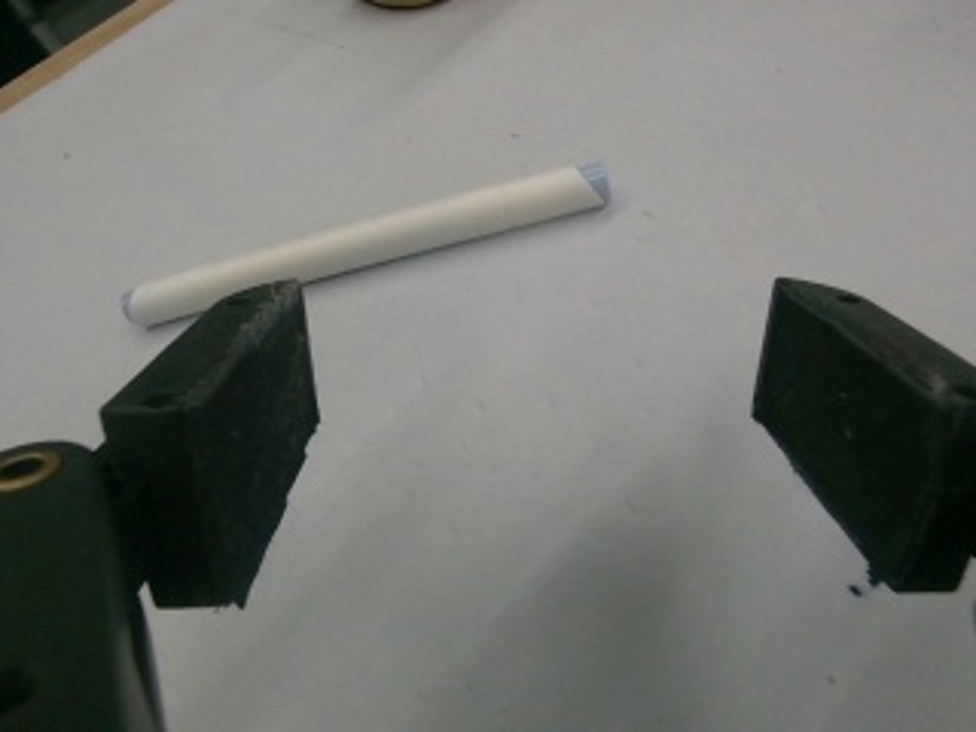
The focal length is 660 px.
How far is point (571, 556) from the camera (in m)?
0.130
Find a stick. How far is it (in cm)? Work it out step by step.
Location: (364, 248)
Opposite edges: (127, 308), (605, 181)
Span in the image = sqrt((605 - 127)^2 + (308 - 181)^2) = 495 px
Real span ≈ 14.2 cm
Depth = focal length * real span / span in the image = 660 * 14.2 / 495 = 18.9 cm
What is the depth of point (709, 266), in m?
0.163
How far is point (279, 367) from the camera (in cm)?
9.6
